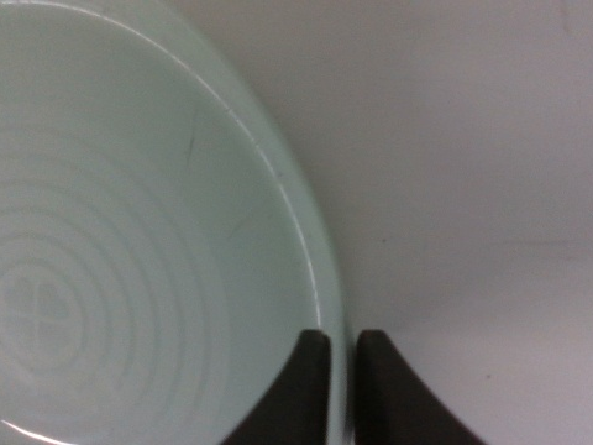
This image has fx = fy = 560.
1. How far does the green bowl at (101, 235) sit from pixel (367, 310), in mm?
Estimated: 74 mm.
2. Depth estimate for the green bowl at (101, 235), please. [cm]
The camera is 15.2 cm from the green bowl at (101, 235).
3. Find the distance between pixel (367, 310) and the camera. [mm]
Approximately 136 mm.
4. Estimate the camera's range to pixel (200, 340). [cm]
14.8 cm from the camera.
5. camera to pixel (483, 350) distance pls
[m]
I'd say 0.129 m.
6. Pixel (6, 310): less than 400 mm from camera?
Yes
